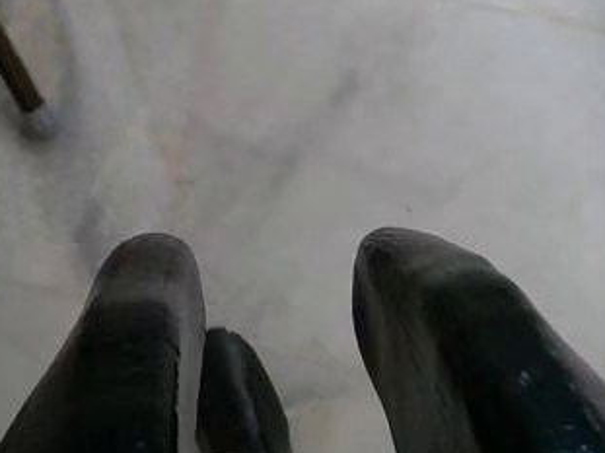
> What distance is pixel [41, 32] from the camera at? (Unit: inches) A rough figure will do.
26 inches
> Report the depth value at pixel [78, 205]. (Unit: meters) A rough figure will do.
0.66 meters
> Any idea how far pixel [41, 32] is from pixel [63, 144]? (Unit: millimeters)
105 millimeters
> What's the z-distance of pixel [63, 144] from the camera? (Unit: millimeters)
659 millimeters
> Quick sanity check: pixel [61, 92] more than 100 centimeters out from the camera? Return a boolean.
false
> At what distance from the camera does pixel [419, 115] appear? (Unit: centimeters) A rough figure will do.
69 centimeters
